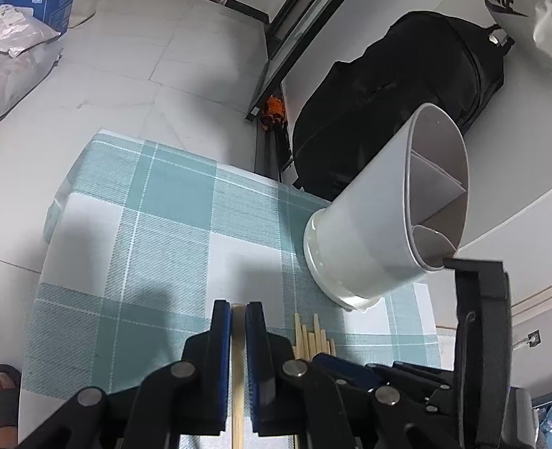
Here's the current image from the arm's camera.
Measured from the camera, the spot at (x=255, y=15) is 188.3 cm away.
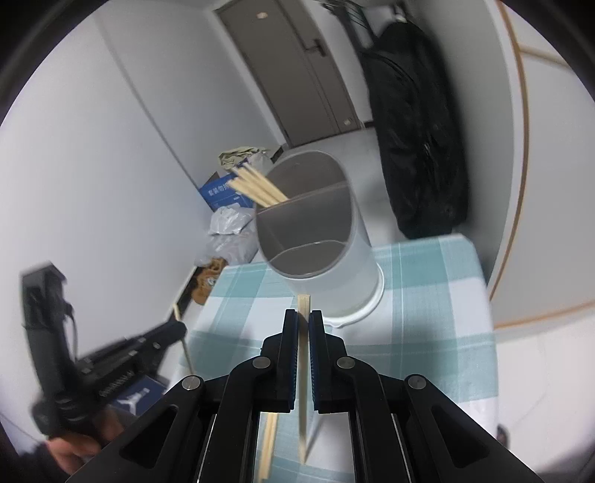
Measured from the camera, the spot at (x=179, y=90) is 110.6 cm away.
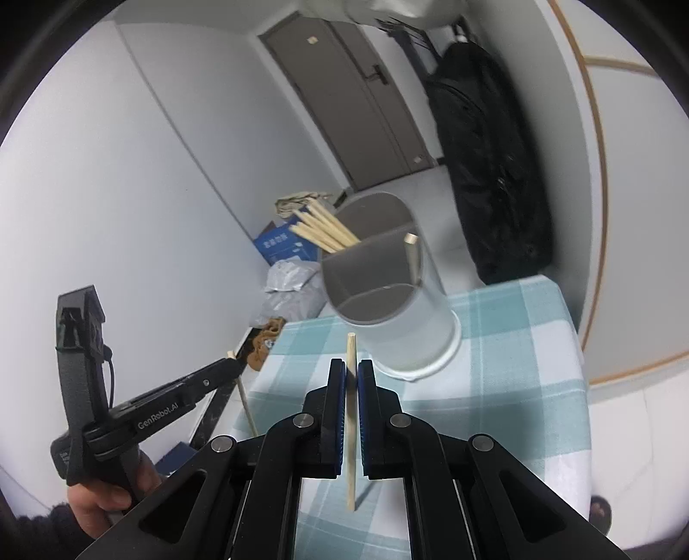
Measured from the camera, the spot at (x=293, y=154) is 188.8 cm away.
